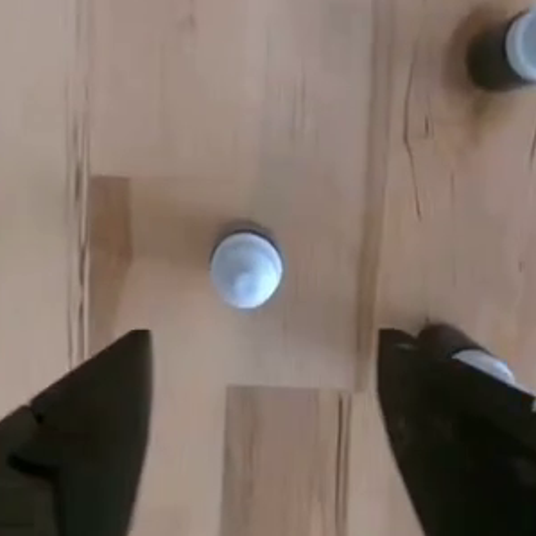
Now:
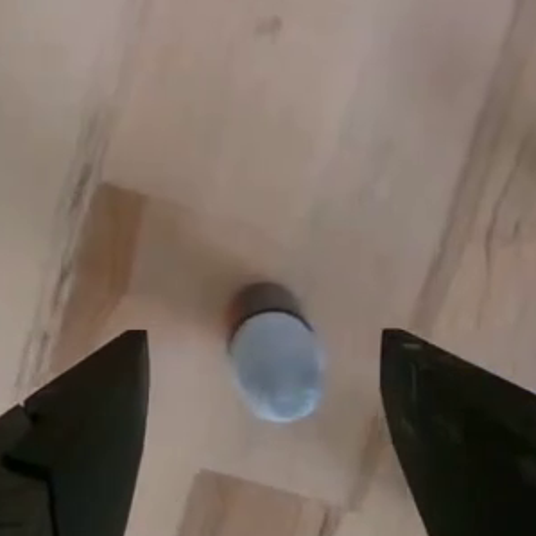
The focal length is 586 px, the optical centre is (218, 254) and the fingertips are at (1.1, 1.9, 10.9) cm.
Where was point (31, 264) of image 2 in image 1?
[55, 255]
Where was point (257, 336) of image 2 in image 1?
[229, 256]
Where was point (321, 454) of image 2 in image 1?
[323, 349]
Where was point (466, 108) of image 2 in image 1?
[361, 42]
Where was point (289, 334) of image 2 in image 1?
[256, 250]
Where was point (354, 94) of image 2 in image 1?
[266, 57]
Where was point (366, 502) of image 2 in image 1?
[369, 381]
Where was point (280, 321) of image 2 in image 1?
[246, 241]
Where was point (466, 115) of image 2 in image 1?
[361, 47]
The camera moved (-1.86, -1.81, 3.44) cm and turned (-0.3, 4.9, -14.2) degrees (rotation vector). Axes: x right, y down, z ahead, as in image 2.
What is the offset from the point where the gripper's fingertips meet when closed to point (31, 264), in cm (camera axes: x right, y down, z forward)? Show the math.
Match in image 1: (55, 255)
Lens distortion: small
Without the rotation = (55, 255) rotated by (0.3, -4.9, 14.2) degrees = (5, 205)
Parallax in y = 205 − 264 = -59 px
Pixels from centre = 205 − 254 = -49 px
Depth = (focal length × move down − pixels from centre × move ahead) ÷ parallax = (586 × (-1.81) − (-49) × 3.44) ÷ (-59) = (-1060.66 − (-168.56)) ÷ (-59) = -892.1 ÷ (-59) = 15.1 cm
Right of the camera = (x − centre x) × depth ÷ focal length = (31 − 218) × 15.1 ÷ 586 = -4.8 cm
Down from the camera = (y − centre y) × depth ÷ focal length = (264 − 254) × 15.1 ÷ 586 = 0.3 cm
From the fingertips = (right, down, depth) − fingertips = (-4.8, 0.3, 15.1) − (1.1, 1.9, 10.9) = (-5.9, -1.6, 4.2) cm
Would closing now pinch that exact spot? no
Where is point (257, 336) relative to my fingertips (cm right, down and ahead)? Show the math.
Match in image 1: (229, 256)
Lens distortion: small
Without the rotation = (229, 256) rotated by (0.3, -4.9, 14.2) degrees = (179, 249)
Parallax in y = 249 − 336 = -87 px
Pixels from centre = 249 − 254 = -5 px
Depth = (focal length × move down − pixels from centre × move ahead) ÷ parallax = (586 × (-1.81) − (-5) × 3.44) ÷ (-87) = (-1060.66 − (-17.2)) ÷ (-87) = -1043.46 ÷ (-87) = 12.0 cm
Right of the camera = (x − centre x) × depth ÷ focal length = (257 − 218) × 12.0 ÷ 586 = 0.8 cm
Down from the camera = (y − centre y) × depth ÷ focal length = (336 − 254) × 12.0 ÷ 586 = 1.7 cm
From the fingertips = (right, down, depth) − fingertips = (0.8, 1.7, 12.0) − (1.1, 1.9, 10.9) = (-0.3, -0.2, 1.1) cm
Would closing now pinch that exact spot? maybe
